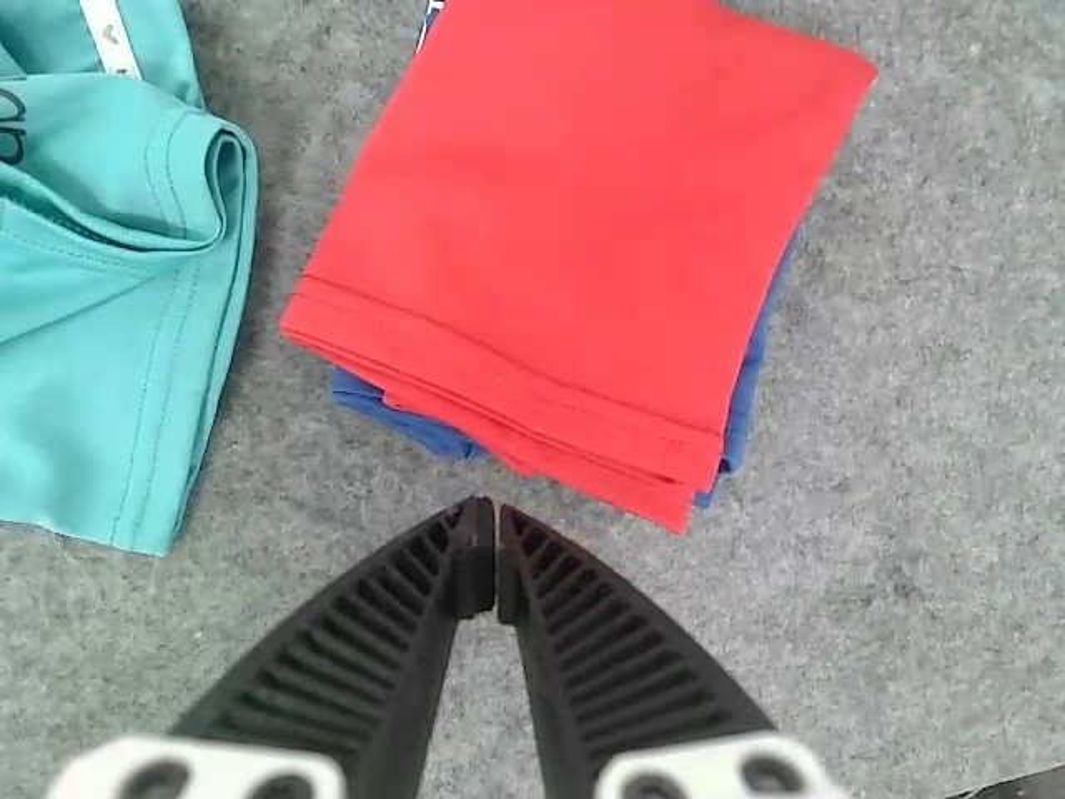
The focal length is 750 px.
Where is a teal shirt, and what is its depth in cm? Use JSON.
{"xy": [130, 187], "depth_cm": 23.6}
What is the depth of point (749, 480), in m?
0.301
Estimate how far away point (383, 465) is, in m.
0.274
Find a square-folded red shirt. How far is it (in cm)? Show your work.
Position in the image: (586, 175)
Endpoints: (370, 135), (764, 293)
Apparent span = sqrt((764 - 370)^2 + (293 - 135)^2) = 424 px
Actual span: about 13.0 cm
Depth = focal length * actual span / apparent span = 750 * 13.0 / 424 = 23.0 cm
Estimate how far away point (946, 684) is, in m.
0.323
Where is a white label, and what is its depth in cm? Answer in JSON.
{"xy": [112, 54], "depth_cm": 23.8}
